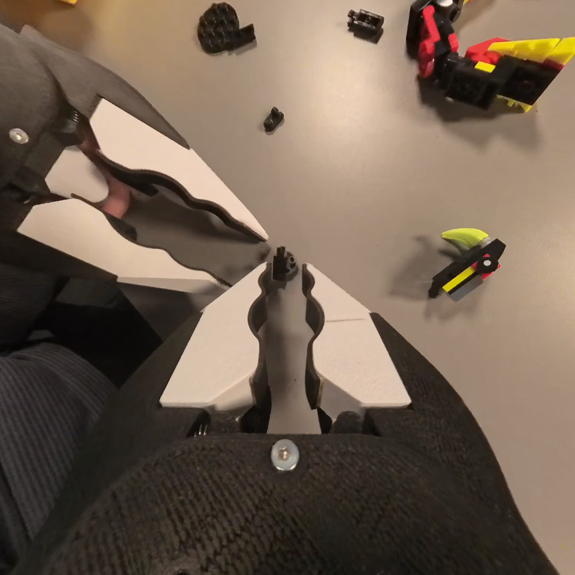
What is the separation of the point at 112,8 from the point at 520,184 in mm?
331

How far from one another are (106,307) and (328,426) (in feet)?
1.071

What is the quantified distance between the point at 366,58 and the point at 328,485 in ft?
0.696

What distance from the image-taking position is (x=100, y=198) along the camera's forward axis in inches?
5.52

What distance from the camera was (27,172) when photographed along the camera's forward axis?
0.105 meters

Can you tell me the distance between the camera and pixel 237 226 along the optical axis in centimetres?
14.5

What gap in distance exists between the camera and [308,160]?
159mm

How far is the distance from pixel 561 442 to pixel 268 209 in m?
0.208

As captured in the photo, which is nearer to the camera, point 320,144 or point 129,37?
point 320,144

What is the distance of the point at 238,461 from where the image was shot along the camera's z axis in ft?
0.161

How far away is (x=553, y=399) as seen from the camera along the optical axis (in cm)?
12.5

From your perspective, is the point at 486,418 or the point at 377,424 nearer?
the point at 377,424

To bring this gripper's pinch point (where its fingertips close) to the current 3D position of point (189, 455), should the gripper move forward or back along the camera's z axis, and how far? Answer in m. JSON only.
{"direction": "back", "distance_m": 0.103}

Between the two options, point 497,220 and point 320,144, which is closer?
point 497,220

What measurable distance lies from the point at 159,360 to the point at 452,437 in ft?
0.270

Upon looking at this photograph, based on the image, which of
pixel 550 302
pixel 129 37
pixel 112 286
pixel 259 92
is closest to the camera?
pixel 550 302

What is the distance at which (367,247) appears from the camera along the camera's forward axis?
149 mm

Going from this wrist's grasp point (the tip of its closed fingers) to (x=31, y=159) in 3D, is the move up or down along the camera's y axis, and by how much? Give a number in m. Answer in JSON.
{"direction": "up", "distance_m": 0.042}

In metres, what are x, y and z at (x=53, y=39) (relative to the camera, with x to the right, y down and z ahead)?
(-0.210, -0.223, 0.217)

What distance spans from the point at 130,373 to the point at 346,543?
0.877 ft

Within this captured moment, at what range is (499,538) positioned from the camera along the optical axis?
0.132ft

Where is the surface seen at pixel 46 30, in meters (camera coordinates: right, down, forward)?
(-0.219, -0.234, 0.219)

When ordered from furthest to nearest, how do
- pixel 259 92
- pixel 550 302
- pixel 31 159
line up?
pixel 259 92
pixel 550 302
pixel 31 159

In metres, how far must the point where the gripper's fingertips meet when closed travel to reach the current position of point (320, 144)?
0.083

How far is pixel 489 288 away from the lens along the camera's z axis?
0.133 m

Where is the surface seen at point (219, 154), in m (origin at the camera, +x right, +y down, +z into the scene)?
(-0.049, -0.097, 0.175)

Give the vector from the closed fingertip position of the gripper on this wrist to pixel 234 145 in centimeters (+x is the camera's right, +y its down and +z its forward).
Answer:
(-3.8, -8.8, 1.9)
